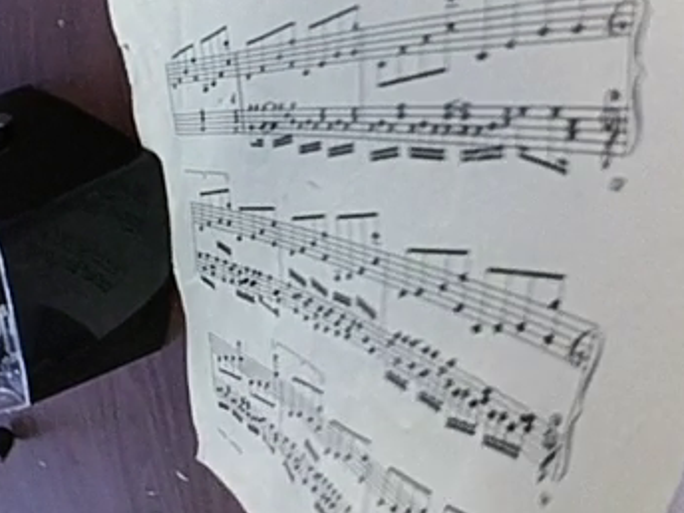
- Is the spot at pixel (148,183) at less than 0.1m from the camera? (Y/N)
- N
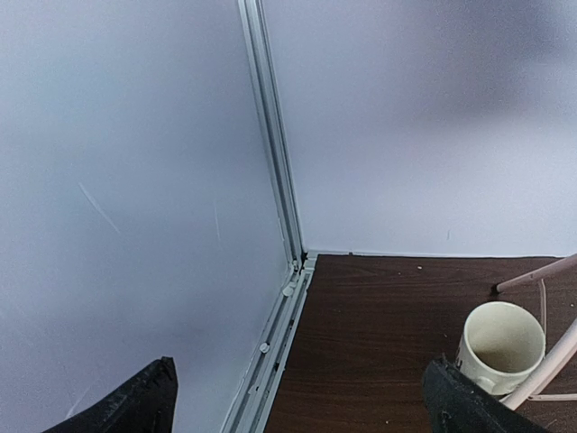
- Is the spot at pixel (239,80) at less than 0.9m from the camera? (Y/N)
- Y
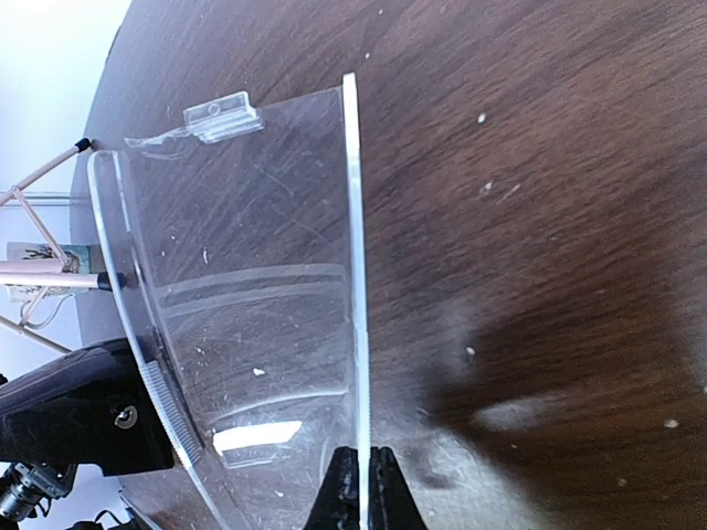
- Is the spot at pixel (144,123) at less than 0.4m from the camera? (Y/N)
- Y
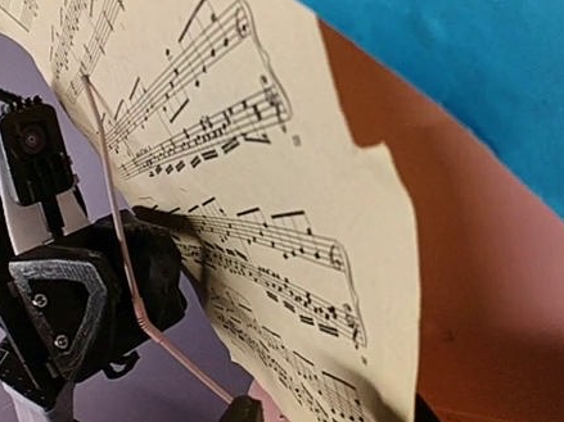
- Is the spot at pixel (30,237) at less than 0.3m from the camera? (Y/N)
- Y
